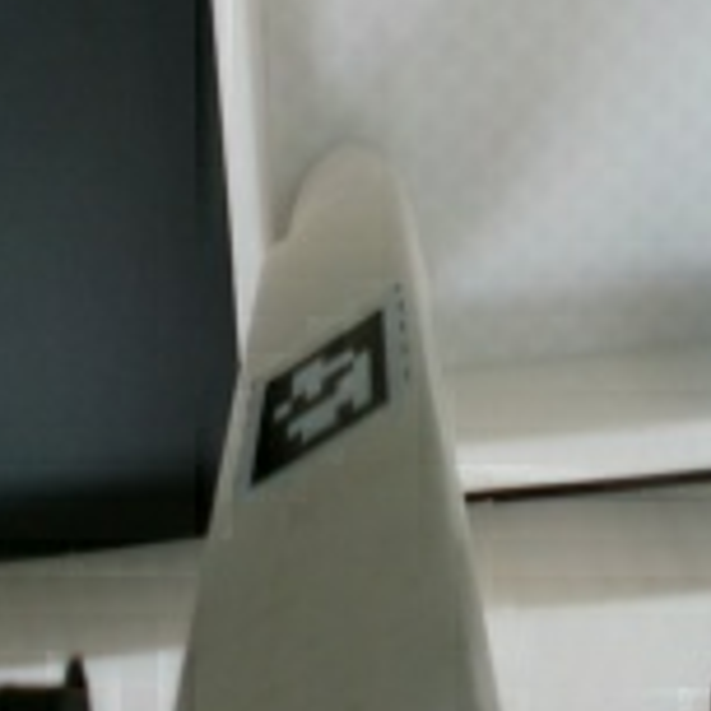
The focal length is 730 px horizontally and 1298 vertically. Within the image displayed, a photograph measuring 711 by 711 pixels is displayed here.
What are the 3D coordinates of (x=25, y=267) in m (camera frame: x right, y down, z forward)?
(-0.083, -0.013, 0.185)

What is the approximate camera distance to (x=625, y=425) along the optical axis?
0.171 meters

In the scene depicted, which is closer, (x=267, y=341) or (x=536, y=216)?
(x=267, y=341)

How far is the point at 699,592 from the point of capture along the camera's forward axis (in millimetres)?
176

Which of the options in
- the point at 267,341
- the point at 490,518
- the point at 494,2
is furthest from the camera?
the point at 490,518

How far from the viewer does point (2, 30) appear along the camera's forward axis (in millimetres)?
173

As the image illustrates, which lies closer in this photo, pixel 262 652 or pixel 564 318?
pixel 262 652

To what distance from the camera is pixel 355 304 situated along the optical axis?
0.389ft

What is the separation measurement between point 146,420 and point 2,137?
52 millimetres

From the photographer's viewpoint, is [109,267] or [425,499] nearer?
[425,499]

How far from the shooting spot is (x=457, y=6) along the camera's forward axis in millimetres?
172

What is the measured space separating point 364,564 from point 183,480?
0.426ft

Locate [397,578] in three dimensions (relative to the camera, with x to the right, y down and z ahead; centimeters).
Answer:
(0.4, 1.3, 7.4)

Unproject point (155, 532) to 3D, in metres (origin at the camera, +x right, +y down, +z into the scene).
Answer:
(-0.055, 0.027, 0.201)

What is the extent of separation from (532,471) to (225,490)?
8.9cm

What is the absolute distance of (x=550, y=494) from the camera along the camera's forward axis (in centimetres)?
19.7

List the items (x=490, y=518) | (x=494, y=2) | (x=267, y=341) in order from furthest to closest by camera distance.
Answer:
(x=490, y=518) > (x=494, y=2) > (x=267, y=341)

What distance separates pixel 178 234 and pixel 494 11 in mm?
83

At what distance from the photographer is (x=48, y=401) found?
193mm

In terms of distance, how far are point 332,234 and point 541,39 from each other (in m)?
0.075

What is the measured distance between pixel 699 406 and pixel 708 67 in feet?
0.149

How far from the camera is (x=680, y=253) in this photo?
18.4 centimetres

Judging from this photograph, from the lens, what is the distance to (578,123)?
177 millimetres
